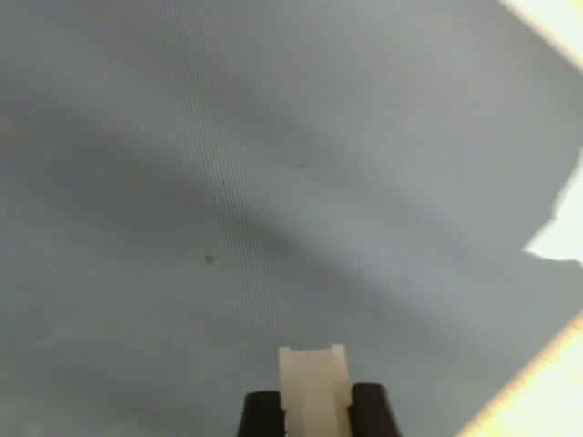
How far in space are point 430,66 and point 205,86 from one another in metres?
0.06

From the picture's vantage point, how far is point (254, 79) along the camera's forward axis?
145mm

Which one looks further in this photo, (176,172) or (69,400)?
(69,400)

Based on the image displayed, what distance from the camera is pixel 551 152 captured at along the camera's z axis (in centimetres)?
16.2

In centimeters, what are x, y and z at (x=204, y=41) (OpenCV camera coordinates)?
(-2.2, -4.5, 14.0)

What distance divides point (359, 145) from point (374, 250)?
0.04m

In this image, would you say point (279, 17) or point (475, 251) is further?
point (475, 251)

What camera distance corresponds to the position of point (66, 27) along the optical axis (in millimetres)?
135

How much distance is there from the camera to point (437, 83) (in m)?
0.15

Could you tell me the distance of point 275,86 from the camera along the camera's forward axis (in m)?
0.15

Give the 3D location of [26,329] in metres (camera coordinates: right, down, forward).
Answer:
(-0.081, 0.033, 0.170)

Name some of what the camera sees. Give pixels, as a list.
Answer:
- small white terminal (311, 383)

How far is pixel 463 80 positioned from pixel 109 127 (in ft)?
0.31

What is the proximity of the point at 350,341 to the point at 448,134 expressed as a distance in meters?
0.07

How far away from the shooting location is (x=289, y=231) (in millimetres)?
165

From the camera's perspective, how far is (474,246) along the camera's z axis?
17.3cm

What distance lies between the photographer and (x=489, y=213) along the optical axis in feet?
0.55
